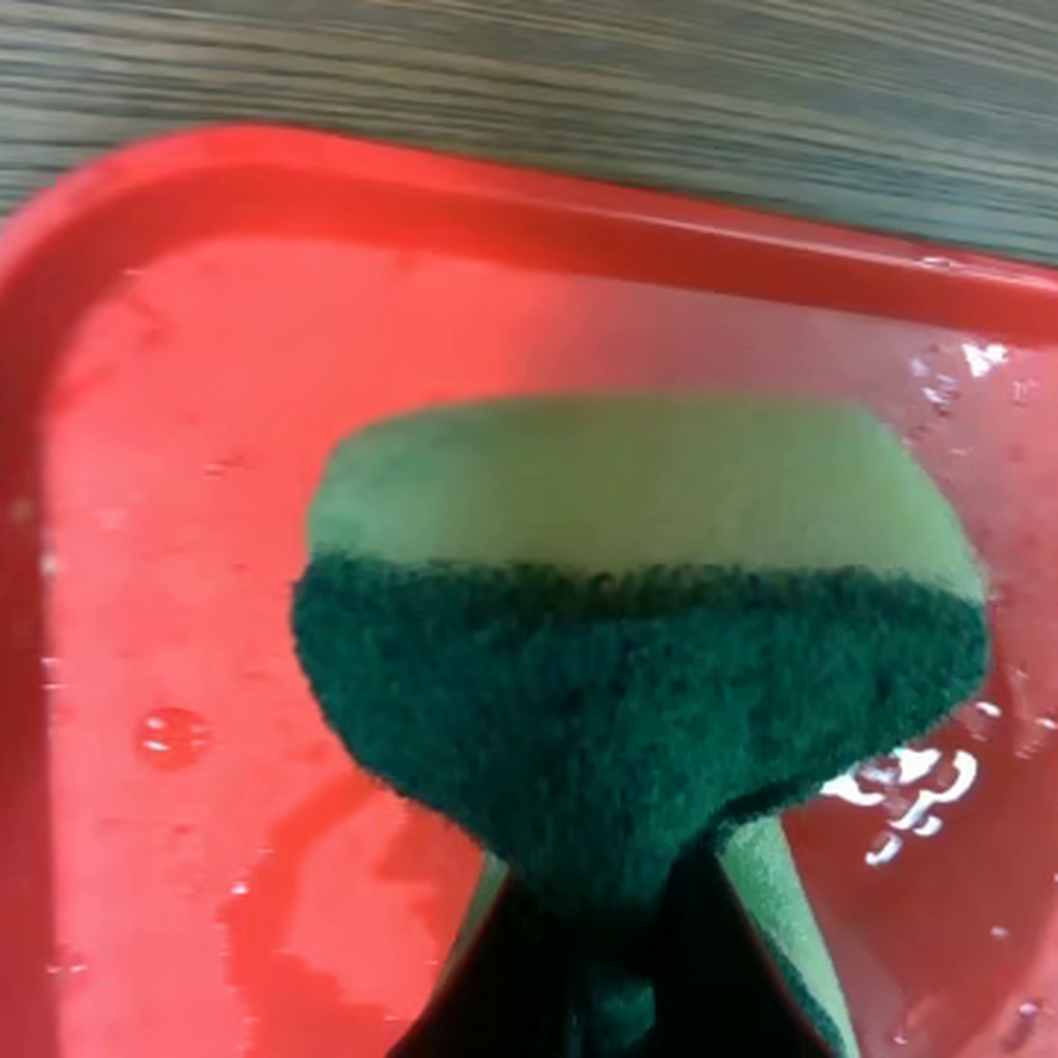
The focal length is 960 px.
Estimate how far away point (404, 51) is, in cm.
14.8
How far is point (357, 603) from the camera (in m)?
0.070
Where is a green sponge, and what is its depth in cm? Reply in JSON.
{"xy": [642, 612], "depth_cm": 6.9}
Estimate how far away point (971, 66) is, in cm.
18.7
